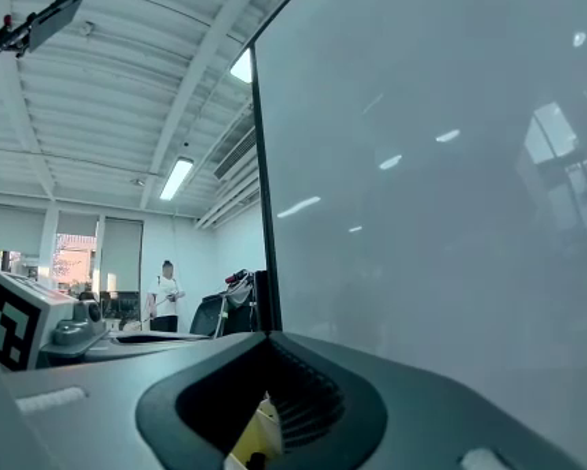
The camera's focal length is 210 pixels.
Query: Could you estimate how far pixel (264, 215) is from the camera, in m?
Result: Estimated at 0.305 m.
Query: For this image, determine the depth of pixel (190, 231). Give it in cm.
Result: That's 392.7 cm.
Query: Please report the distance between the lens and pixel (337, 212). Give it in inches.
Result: It's about 8.6 in away.
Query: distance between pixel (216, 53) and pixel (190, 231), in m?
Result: I get 3.396 m.
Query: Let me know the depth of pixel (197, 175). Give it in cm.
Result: Maybe 289.0 cm.
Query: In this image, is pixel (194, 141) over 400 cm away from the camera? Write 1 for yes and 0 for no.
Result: 0
